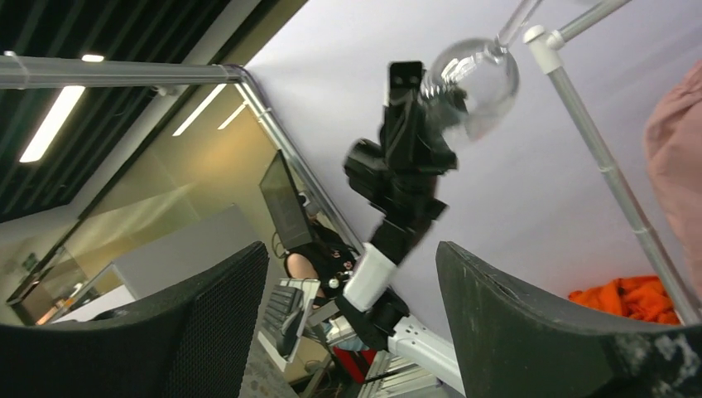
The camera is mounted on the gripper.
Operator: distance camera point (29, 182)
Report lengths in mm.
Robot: 2873 mm
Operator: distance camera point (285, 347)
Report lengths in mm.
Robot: 751 mm
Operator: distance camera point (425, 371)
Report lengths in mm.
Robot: 968 mm
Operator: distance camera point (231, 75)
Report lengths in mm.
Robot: 839 mm
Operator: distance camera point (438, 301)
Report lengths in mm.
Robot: 867 mm
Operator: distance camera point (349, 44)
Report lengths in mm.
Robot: 772 mm
